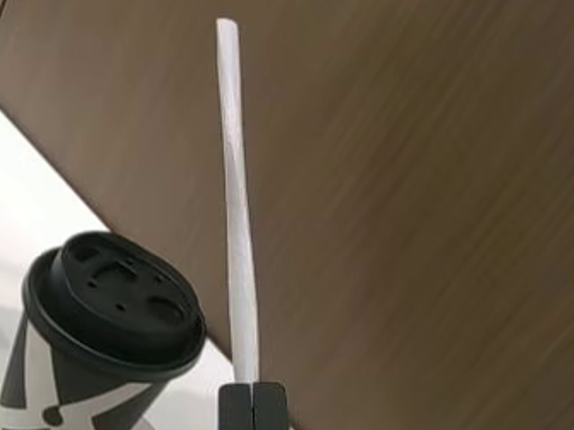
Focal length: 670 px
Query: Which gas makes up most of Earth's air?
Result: Nitrogen
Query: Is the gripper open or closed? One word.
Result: Closed
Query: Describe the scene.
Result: A dark gripper at the bottom edge holds a long, thin white object pointing up. To the left, a patterned cup with a black lid sits on a white surface. A brown, wood-like surface fills most of the background.
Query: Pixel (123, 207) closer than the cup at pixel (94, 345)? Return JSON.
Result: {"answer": false}
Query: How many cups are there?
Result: There is one cup.
